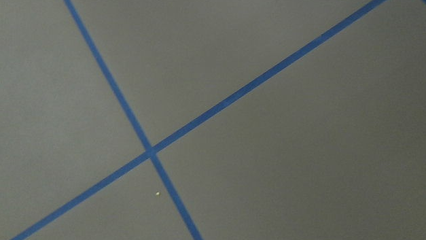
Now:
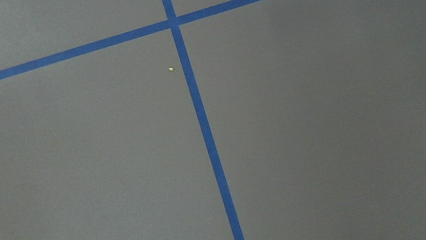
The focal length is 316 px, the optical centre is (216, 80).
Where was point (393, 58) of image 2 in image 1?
[348, 131]
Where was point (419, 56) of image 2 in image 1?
[372, 122]
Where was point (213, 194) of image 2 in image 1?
out of view
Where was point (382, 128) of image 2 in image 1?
[360, 201]
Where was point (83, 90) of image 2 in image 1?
[93, 230]
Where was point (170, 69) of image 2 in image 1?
[157, 193]
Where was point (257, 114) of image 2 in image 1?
[240, 216]
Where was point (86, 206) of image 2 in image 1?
out of view
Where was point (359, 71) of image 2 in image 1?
[320, 151]
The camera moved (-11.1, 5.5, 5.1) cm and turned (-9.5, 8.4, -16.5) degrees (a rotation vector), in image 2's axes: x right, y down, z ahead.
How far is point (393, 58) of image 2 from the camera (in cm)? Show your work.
In image 1: (348, 131)
Lens distortion: small
Corrected for the turn = (348, 131) rotated by (9.5, -8.4, 16.5) degrees = (284, 104)
Shift in x = 284 - 393 = -109 px
Pixels from centre = 284 - 216 = 68 px
Depth = (focal length * move right - pixels from centre * move ahead) / shift = (316 * (-11.1) - 68 * 5.1) / (-109) = (-3507.6 - 346.8) / (-109) = -3854.4 / (-109) = 35.4 cm
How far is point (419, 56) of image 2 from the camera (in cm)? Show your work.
In image 1: (372, 122)
Lens distortion: small
Corrected for the turn = (372, 122) rotated by (9.5, -8.4, 16.5) degrees = (307, 102)
Shift in x = 307 - 419 = -112 px
Pixels from centre = 307 - 216 = 91 px
Depth = (focal length * move right - pixels from centre * move ahead) / shift = (316 * (-11.1) - 91 * 5.1) / (-112) = (-3507.6 - 464.1) / (-112) = -3971.7 / (-112) = 35.5 cm
